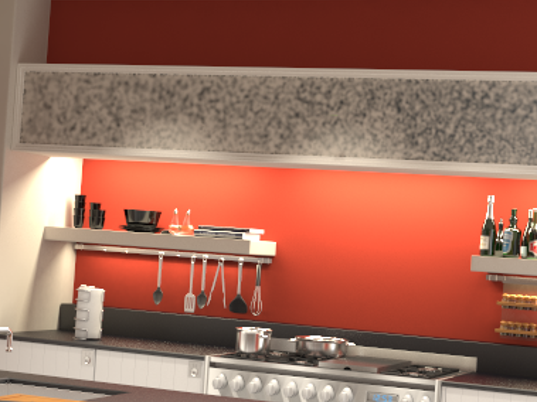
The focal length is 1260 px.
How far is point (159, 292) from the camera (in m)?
7.651
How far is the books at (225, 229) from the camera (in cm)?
738.6
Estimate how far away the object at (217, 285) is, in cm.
756.8
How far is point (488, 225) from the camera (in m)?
6.731
